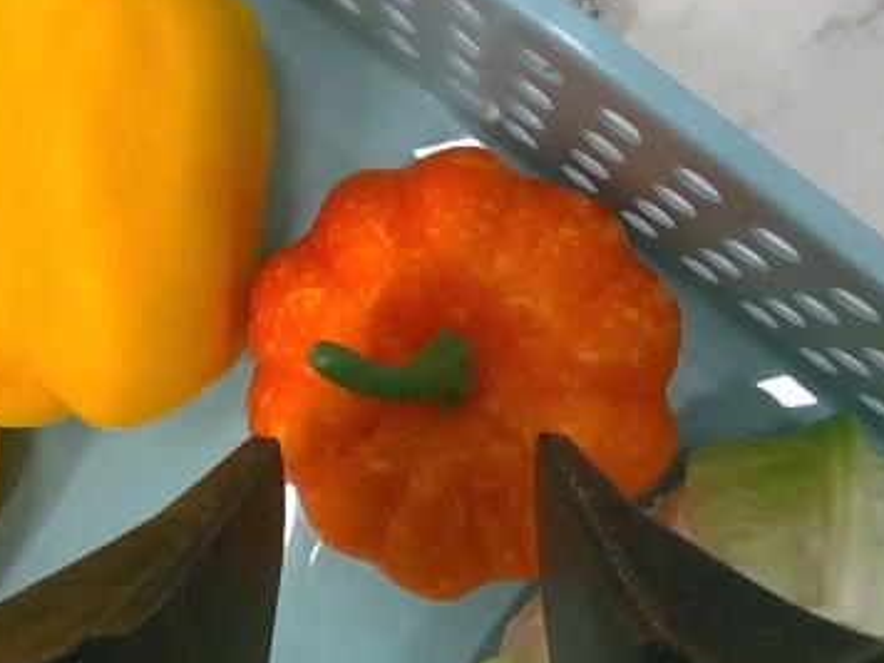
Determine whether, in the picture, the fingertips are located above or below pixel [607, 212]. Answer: In the picture, the fingertips are below pixel [607, 212].
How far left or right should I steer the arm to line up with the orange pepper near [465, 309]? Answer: 0.4 inches right, approximately.
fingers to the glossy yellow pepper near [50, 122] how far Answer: Estimated at 3.0 inches.
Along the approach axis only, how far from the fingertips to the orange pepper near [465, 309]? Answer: About 1.1 inches.
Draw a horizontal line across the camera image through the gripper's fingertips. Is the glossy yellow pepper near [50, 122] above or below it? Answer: In the camera image, the glossy yellow pepper near [50, 122] is above the gripper's fingertips.
